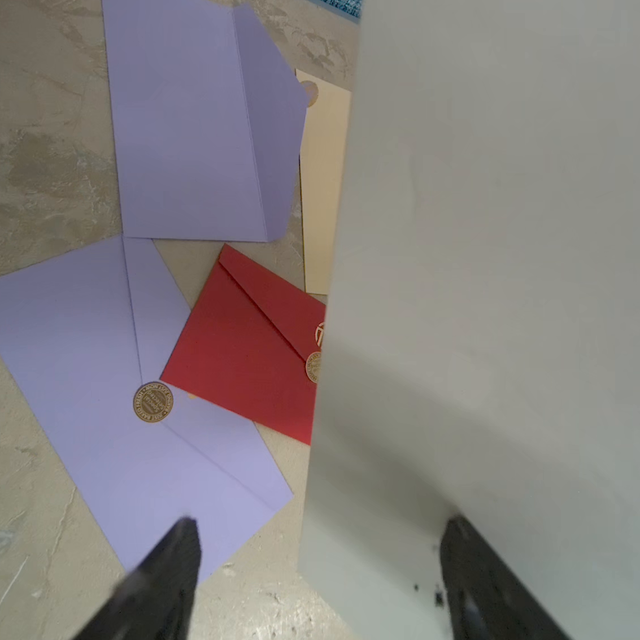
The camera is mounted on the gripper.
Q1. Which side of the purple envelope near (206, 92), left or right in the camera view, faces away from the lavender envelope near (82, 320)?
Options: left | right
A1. right

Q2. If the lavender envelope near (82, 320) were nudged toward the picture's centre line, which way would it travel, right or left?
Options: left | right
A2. right

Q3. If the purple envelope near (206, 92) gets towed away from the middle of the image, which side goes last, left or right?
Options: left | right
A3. right

